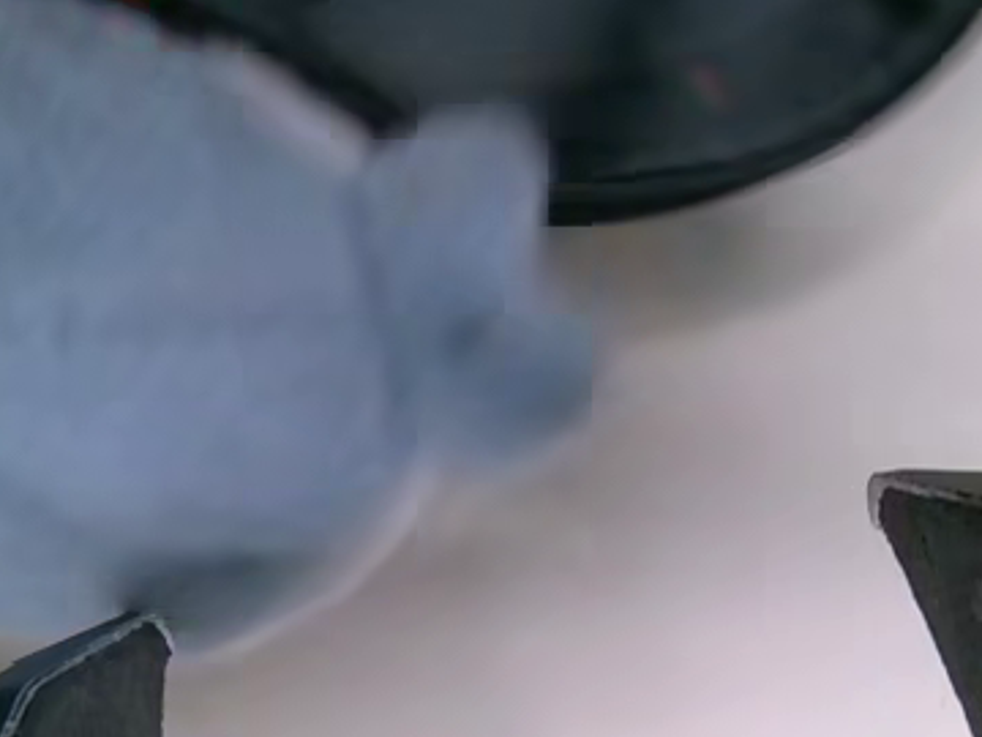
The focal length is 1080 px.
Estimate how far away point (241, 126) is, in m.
0.101
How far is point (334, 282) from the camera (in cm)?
10.0
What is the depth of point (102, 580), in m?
0.105
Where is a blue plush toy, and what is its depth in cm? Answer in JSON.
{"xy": [64, 342], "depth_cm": 9.6}
